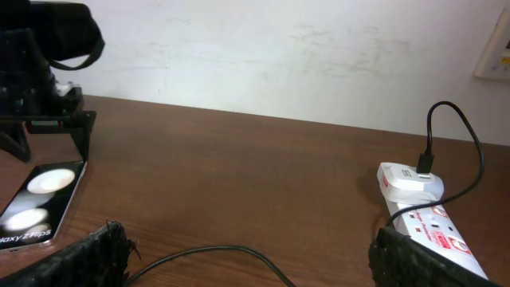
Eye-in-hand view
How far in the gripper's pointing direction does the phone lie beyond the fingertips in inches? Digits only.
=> 7.1
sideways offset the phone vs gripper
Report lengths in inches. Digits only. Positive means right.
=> -10.9
